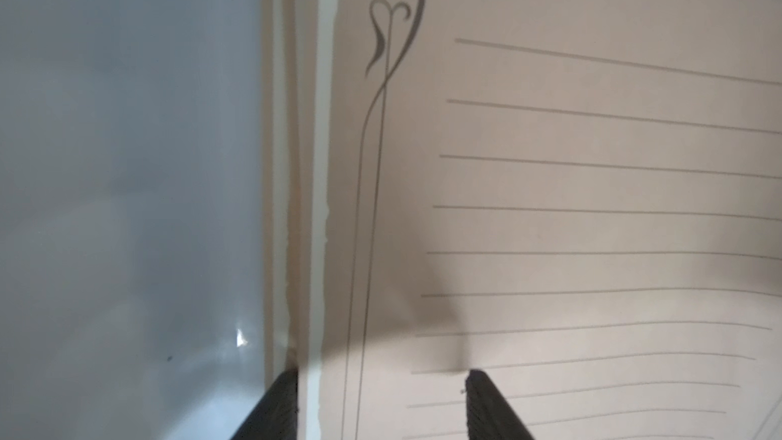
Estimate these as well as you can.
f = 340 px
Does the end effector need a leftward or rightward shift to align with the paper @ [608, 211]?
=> right
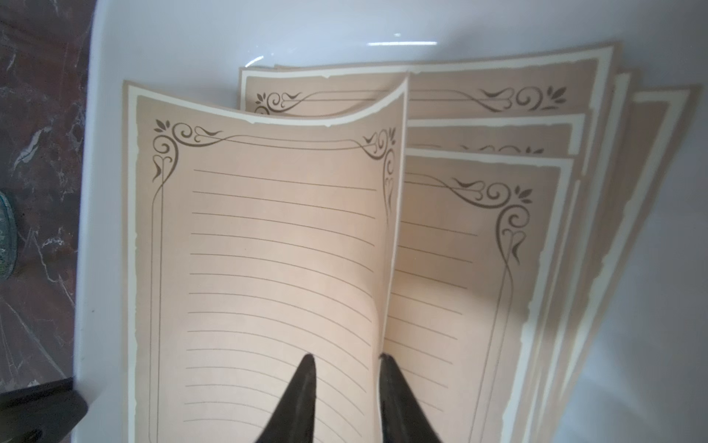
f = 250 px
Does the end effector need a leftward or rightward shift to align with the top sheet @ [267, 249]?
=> left
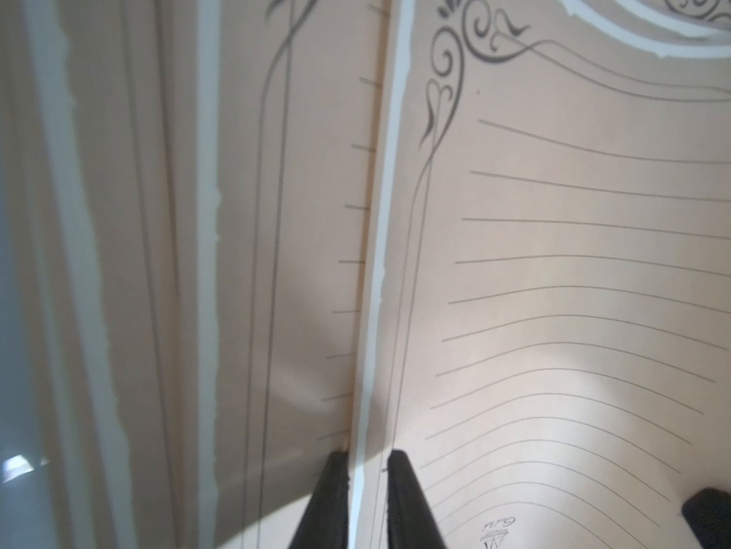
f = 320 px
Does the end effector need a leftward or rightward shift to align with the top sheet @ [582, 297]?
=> right
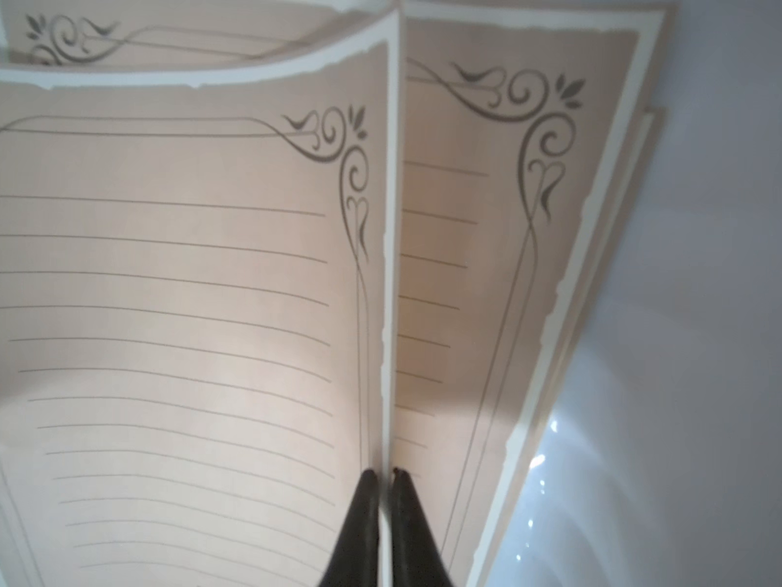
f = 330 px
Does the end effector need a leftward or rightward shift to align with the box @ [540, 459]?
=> right
